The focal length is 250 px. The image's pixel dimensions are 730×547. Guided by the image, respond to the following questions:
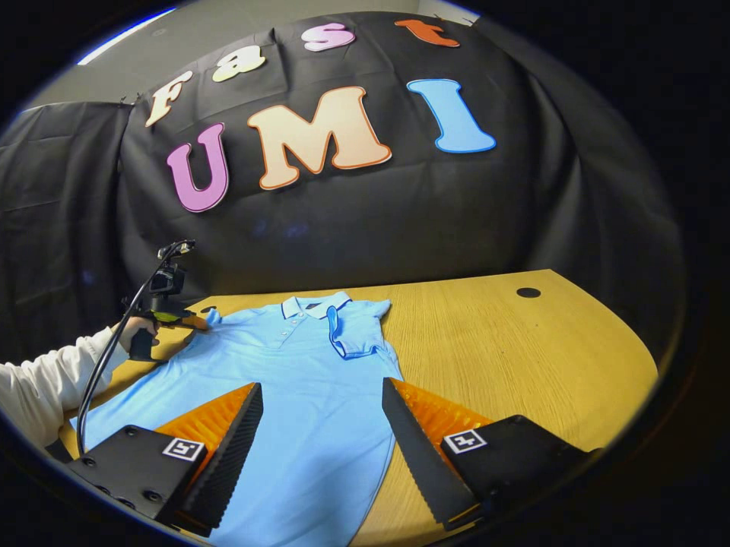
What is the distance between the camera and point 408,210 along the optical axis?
571mm

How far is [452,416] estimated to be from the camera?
92mm

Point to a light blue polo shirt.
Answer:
(290, 364)

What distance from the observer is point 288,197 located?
1.940 feet

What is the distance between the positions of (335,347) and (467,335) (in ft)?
0.66

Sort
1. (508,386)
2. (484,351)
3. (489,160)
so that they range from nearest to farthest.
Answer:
(508,386) → (484,351) → (489,160)

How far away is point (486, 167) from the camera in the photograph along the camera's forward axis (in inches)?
19.79

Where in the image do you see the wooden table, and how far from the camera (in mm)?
(503, 349), 285 mm

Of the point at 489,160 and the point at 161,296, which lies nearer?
the point at 161,296

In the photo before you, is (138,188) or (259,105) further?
(138,188)

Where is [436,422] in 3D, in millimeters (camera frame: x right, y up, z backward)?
(37, -76, -89)

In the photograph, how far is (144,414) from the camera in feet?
0.53

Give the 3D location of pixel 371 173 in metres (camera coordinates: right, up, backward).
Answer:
(0.025, 0.276, -0.551)

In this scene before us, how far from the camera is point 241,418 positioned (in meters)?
0.08

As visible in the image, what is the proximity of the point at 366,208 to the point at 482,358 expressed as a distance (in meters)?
0.46

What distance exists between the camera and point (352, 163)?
0.55m

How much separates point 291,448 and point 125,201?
45.17 inches

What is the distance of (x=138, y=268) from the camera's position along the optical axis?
664 mm

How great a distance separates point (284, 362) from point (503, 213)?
61.5cm
